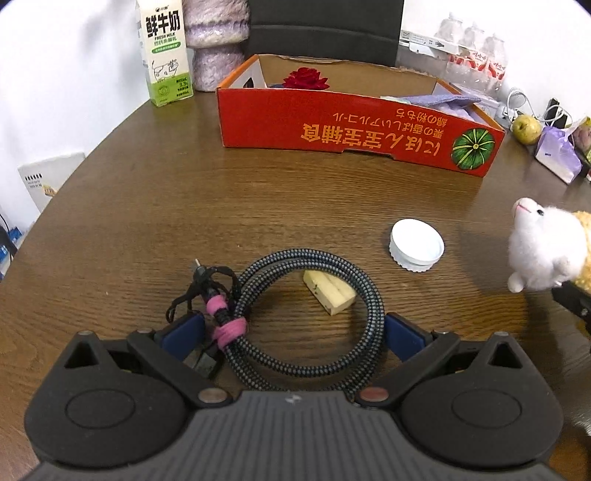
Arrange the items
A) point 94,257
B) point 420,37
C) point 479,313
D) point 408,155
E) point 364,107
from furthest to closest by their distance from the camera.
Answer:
point 420,37 → point 408,155 → point 364,107 → point 94,257 → point 479,313

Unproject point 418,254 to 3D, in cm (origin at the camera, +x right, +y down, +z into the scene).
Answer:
(8.3, 0.5, 17.2)

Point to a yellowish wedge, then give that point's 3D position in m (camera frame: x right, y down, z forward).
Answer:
(331,292), at (0.021, 0.026, 0.156)

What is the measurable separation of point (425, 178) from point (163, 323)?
274mm

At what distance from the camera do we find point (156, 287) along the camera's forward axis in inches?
6.59

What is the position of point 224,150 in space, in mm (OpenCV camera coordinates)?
(-77, -105, 282)

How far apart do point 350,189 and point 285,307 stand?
13.2cm

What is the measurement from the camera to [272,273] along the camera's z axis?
0.153 metres

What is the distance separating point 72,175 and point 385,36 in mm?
518

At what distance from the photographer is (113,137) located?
12.73 inches

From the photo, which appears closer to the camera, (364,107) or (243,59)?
(364,107)

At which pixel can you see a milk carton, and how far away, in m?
[164, 56], 0.339 m

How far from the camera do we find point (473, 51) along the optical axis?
0.375m

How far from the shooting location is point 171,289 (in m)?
0.167

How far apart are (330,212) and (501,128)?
0.240 metres

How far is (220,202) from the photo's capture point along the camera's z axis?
22.5 centimetres

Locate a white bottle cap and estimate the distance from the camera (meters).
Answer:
(416, 245), 0.178 meters

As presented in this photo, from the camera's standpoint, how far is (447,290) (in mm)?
173

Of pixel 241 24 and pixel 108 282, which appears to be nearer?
pixel 108 282

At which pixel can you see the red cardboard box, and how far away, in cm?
[355, 130], 25.7 cm

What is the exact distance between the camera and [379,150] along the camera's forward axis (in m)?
0.274

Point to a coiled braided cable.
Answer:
(307, 315)
